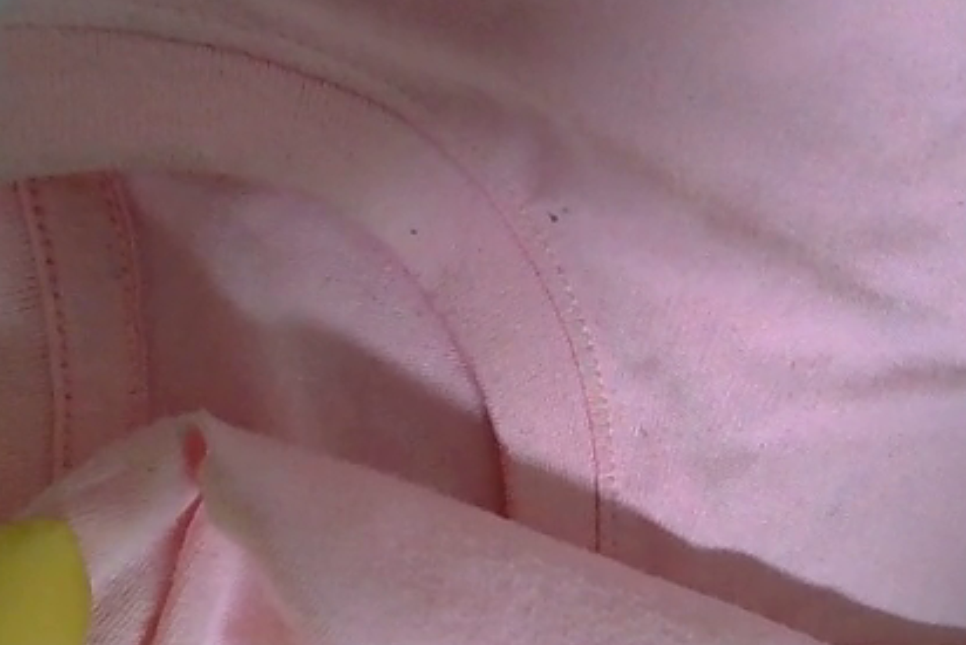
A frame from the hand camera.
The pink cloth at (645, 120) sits seven centimetres from the gripper's fingertips.
